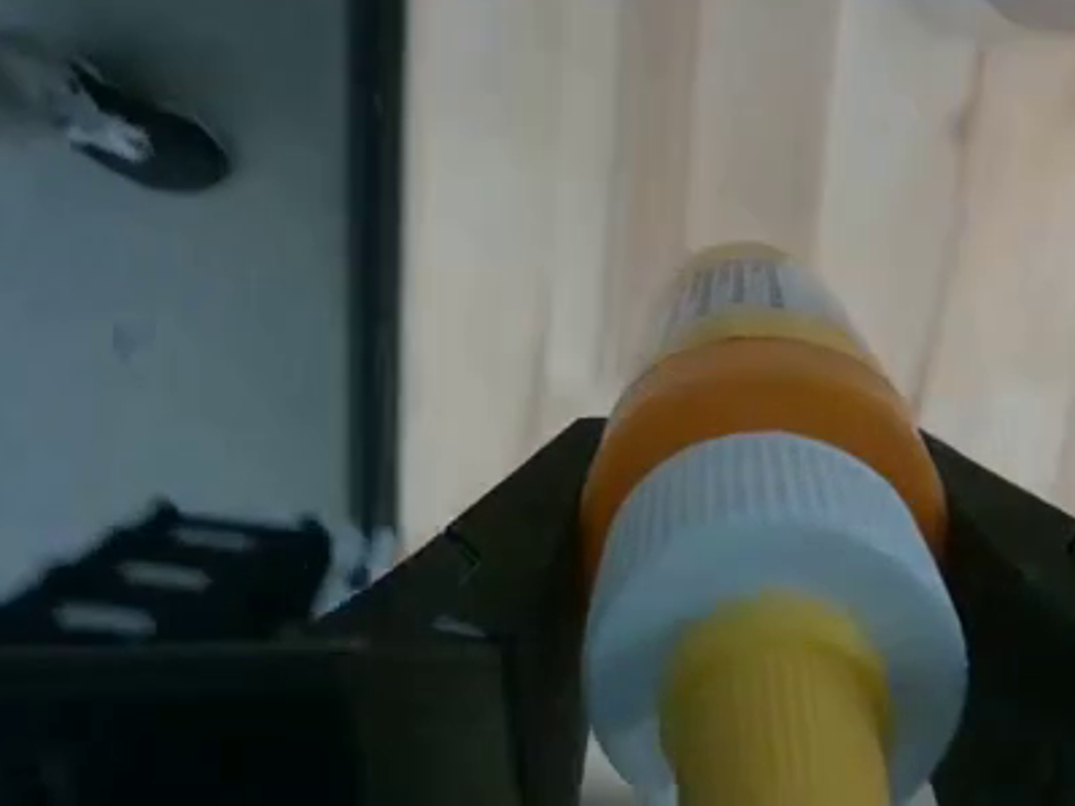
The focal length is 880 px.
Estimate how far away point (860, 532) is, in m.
0.066
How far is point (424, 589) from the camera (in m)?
0.064
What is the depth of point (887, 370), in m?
0.296
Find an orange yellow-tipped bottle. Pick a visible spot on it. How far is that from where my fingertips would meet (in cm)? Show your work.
Where the fingertips would meet: pixel (753, 472), depth ≈ 10.9 cm
Orange yellow-tipped bottle: pixel (771, 645), depth ≈ 6.2 cm
Forward = object depth - fingertip depth = 6.2 - 10.9 = -4.7 cm
Right of the fingertips ≈ -0.3 cm
Down from the fingertips ≈ 0.4 cm
Total distance = √(forward² + right² + down²) = √((-4.7)² + (-0.3)² + 0.4²) = 4.7 cm
